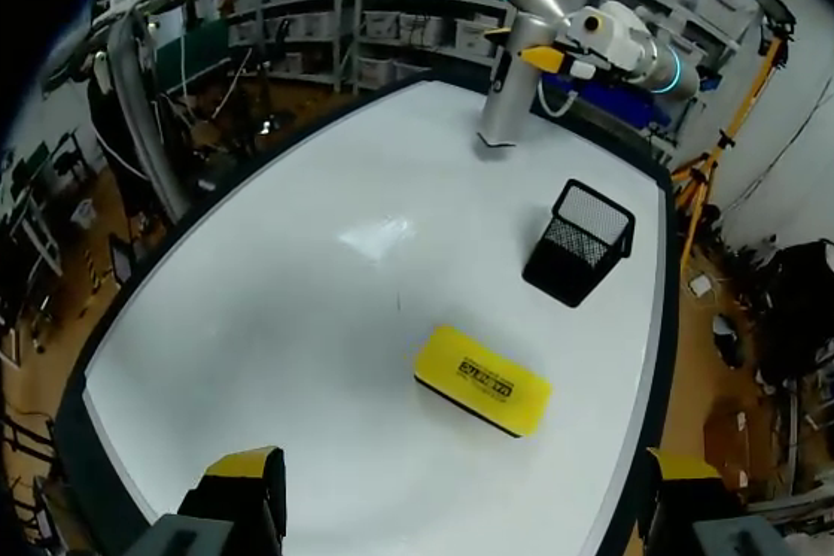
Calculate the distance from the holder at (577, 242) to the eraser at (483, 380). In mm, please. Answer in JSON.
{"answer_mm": 144}
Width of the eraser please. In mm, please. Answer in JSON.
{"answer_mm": 51}
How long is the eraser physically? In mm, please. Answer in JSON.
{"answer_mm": 111}
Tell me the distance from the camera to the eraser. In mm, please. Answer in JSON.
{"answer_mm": 243}
